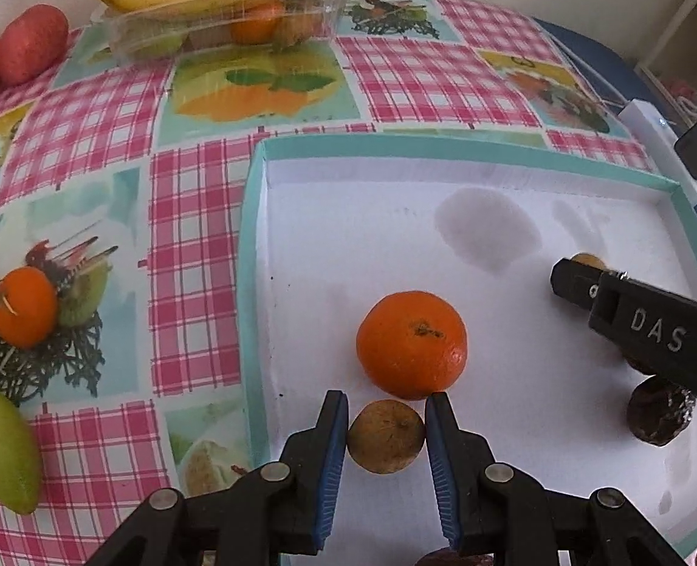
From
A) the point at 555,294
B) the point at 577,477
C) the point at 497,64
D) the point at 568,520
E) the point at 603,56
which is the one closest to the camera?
the point at 568,520

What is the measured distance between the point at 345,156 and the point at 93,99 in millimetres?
195

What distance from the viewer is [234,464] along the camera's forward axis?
0.413ft

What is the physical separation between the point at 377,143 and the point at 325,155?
0.024 m

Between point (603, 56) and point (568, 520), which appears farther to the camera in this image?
point (603, 56)

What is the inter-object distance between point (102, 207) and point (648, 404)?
0.287 m

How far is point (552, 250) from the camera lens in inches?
7.05

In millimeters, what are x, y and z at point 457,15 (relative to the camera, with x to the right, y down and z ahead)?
(103, -277, 299)

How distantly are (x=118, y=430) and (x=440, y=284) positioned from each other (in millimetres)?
153

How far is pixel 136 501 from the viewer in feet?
0.371

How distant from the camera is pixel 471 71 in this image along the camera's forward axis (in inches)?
9.62

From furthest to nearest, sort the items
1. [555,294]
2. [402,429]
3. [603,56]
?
[603,56] > [555,294] > [402,429]

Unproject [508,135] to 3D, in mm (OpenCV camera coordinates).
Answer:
(99, -95, 208)

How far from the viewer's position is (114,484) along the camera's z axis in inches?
4.50

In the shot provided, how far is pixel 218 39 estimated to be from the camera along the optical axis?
8.66 inches

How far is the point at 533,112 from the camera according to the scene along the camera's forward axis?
0.739 feet

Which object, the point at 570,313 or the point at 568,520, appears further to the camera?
the point at 570,313

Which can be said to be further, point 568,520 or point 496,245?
point 496,245

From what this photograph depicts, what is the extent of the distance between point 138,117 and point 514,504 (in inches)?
9.84

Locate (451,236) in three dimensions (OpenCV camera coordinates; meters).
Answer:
(0.049, -0.023, 0.173)

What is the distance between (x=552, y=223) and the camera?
0.187m

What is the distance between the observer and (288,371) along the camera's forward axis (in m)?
0.140

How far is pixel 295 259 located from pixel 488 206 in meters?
0.104
